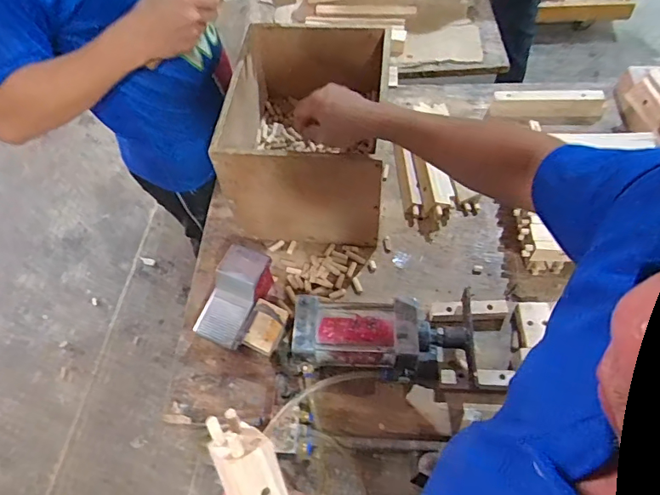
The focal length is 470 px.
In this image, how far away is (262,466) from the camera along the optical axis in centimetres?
42.3

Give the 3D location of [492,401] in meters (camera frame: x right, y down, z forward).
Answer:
(0.248, 0.235, 0.726)

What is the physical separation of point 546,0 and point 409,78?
1527 millimetres

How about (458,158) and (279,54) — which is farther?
(279,54)

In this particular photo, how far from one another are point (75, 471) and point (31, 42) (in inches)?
53.27

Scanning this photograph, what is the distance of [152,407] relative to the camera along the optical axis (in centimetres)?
157.9

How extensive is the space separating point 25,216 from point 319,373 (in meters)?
1.827

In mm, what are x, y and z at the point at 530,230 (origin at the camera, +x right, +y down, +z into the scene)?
(330, -27, 780)

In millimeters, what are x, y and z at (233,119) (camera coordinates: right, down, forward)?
(-159, -211, 782)

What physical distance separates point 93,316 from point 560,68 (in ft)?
7.672

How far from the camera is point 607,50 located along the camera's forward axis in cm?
230.5

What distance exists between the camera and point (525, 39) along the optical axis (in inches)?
68.78

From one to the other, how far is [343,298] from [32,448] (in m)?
1.335

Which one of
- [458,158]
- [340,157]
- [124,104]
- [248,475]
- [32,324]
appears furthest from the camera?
[32,324]

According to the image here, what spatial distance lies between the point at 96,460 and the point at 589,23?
274.4 centimetres

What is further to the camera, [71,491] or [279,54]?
[71,491]

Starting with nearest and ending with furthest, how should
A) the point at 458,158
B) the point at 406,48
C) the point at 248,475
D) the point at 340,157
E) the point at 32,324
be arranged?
the point at 248,475 < the point at 458,158 < the point at 340,157 < the point at 406,48 < the point at 32,324

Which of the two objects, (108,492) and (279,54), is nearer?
(279,54)

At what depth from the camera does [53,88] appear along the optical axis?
2.139ft

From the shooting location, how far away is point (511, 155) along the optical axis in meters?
0.530

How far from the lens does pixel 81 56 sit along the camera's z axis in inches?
25.40

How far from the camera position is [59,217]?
6.527 ft

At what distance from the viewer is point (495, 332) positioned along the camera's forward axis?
0.786 m
